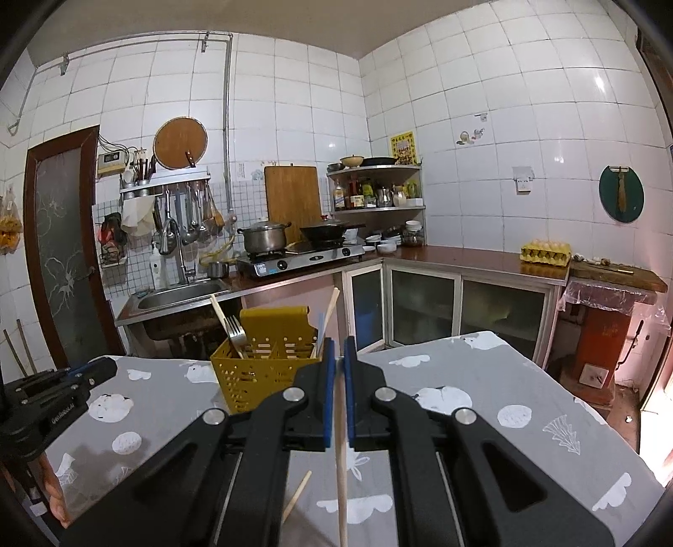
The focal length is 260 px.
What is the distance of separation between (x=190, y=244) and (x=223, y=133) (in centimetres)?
78.6

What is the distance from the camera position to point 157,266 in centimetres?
127.2

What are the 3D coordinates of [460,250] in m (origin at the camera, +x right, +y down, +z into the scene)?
(0.850, -0.176, 1.644)

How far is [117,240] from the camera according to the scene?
42.13 inches

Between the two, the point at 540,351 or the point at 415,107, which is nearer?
the point at 540,351

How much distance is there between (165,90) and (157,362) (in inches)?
68.82

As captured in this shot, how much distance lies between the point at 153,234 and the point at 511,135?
2.348 meters

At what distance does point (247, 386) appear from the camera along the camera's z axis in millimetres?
315

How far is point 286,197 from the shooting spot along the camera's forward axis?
5.855ft

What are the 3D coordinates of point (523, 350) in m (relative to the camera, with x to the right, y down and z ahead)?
(0.923, 0.366, 1.008)

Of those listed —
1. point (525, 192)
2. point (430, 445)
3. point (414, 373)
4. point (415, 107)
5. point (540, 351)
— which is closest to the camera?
point (430, 445)

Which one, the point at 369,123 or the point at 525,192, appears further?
the point at 369,123

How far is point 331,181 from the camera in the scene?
2.020 m

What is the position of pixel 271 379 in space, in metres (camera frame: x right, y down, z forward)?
(-0.086, 0.132, 0.309)

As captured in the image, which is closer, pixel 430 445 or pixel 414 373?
pixel 430 445

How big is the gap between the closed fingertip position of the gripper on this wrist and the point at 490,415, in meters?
0.329

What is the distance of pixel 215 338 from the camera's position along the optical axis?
54.65 inches

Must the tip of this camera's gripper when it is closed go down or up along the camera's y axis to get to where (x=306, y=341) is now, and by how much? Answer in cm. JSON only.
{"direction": "down", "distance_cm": 6.0}

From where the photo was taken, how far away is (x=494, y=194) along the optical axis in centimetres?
145.1

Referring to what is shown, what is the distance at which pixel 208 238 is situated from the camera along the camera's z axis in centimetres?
147.1

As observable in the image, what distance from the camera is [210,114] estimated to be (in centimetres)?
136.4

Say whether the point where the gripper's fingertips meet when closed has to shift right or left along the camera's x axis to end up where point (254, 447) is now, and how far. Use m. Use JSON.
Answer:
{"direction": "left", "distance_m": 0.023}

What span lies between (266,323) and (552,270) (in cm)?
128.5

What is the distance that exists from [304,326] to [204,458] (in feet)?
1.053

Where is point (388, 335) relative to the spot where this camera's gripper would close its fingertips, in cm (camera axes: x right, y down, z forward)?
(34.9, 36.7, 160.5)

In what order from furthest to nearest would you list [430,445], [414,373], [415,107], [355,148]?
[355,148] → [415,107] → [414,373] → [430,445]

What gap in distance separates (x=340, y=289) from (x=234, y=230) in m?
0.784
